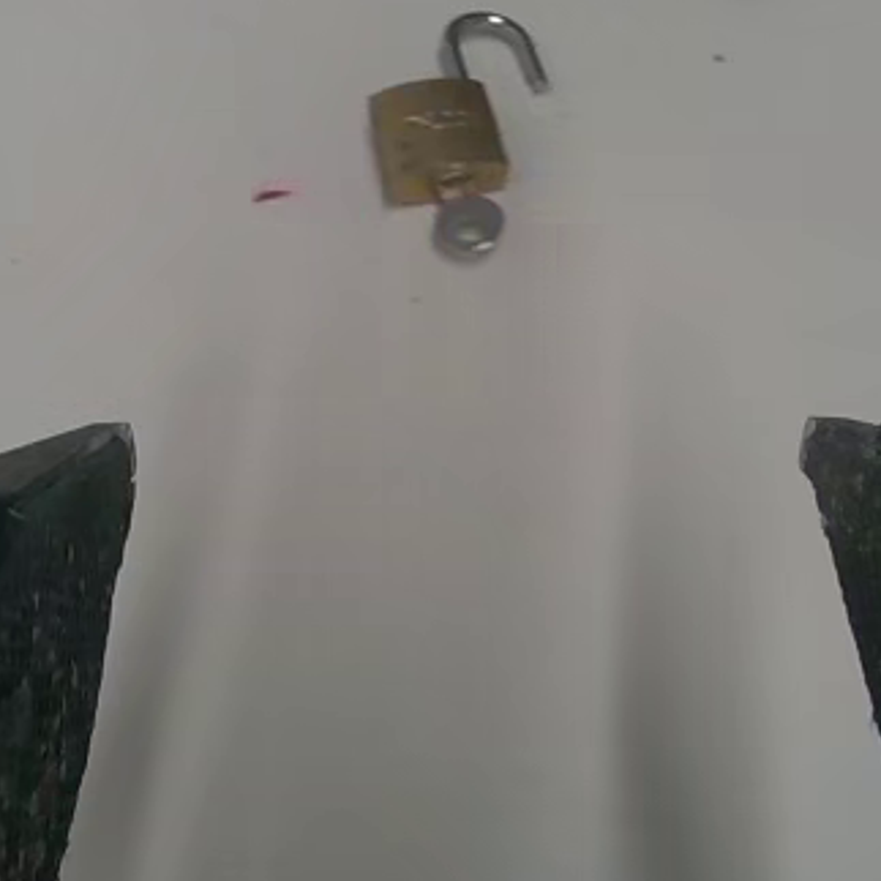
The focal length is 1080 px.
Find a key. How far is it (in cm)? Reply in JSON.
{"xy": [465, 227], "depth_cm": 20.2}
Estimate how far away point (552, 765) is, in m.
0.151
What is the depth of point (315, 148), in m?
0.215
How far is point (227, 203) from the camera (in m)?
0.209
